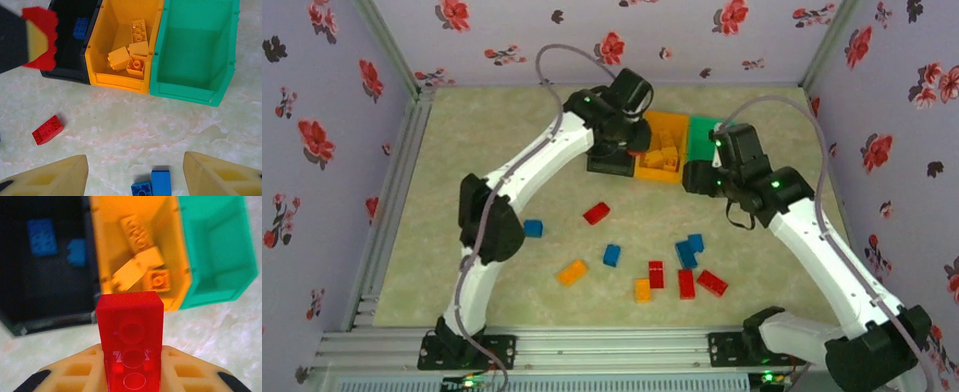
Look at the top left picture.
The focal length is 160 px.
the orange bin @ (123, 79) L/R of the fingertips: left
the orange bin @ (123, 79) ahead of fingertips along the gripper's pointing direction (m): 0.22
